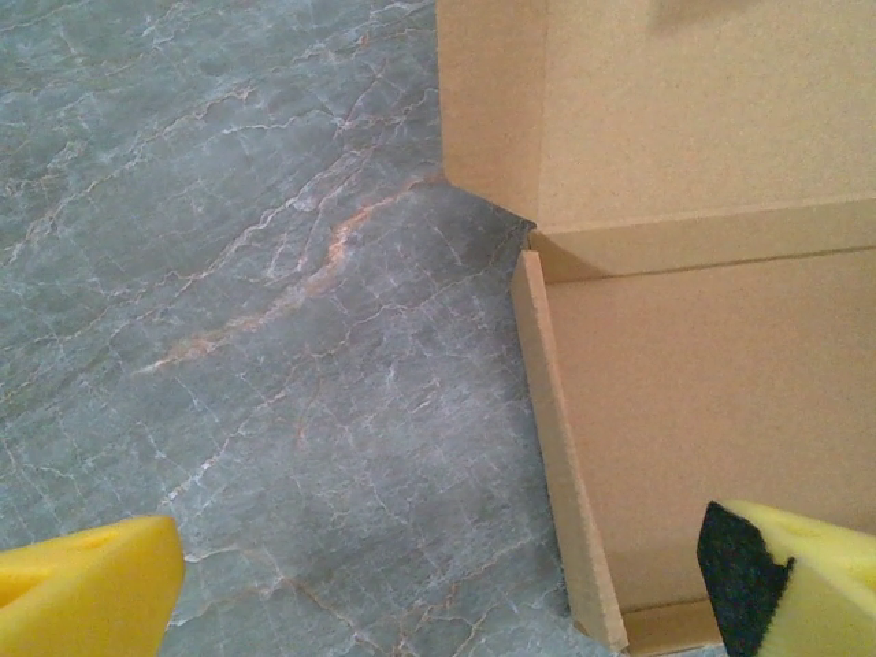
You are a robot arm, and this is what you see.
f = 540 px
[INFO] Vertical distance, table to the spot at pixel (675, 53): 87 mm.
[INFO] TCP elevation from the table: 128 mm.
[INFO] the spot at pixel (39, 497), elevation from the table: 0 mm.
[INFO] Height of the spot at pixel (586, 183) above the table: 52 mm.
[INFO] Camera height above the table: 227 mm.
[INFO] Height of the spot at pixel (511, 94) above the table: 80 mm.
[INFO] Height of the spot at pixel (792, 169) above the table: 51 mm.
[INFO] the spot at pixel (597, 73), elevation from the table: 84 mm.
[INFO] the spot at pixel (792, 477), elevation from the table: 0 mm.
